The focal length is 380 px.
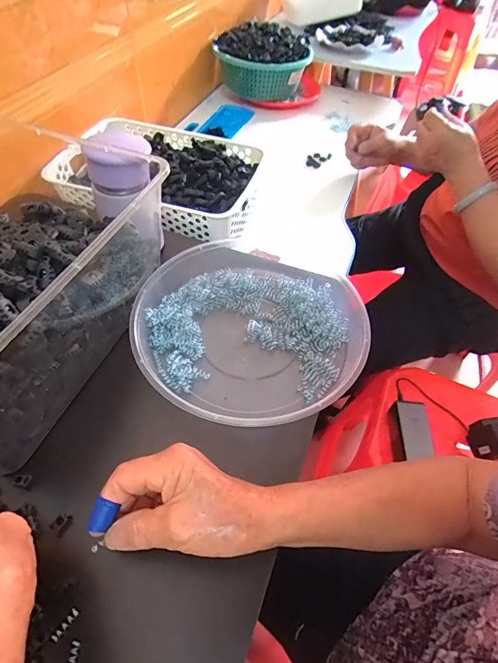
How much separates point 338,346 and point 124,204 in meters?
0.280

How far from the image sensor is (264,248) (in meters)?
1.078

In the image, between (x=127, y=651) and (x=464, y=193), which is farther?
(x=464, y=193)

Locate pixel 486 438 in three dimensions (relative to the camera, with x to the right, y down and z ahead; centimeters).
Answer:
(37.3, 16.9, 59.8)

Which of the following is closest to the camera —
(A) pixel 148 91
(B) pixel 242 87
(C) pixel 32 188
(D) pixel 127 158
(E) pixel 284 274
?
(D) pixel 127 158

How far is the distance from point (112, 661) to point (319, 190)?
34.42 inches

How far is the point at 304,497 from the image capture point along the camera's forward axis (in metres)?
0.273

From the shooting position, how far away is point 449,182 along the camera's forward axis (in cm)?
66.3

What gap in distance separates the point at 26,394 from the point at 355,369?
0.283 m

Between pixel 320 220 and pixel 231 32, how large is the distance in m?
0.499

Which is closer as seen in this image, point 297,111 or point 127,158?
point 127,158

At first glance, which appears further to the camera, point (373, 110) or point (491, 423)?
point (373, 110)

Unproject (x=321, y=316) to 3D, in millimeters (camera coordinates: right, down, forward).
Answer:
(80, -16, 419)

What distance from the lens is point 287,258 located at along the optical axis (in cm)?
107.3

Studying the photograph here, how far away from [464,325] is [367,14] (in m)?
1.201

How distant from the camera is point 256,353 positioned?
0.404 meters

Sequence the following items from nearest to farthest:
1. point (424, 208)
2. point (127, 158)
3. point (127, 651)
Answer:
point (127, 651) → point (127, 158) → point (424, 208)

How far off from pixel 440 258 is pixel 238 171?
0.428m

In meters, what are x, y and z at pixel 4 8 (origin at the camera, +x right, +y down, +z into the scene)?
(-0.300, -0.396, 0.466)

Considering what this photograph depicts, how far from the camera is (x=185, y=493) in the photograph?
0.808ft

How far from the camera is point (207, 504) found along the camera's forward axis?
0.244 metres

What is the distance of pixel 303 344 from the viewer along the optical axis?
0.403m

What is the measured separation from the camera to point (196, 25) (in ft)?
3.134
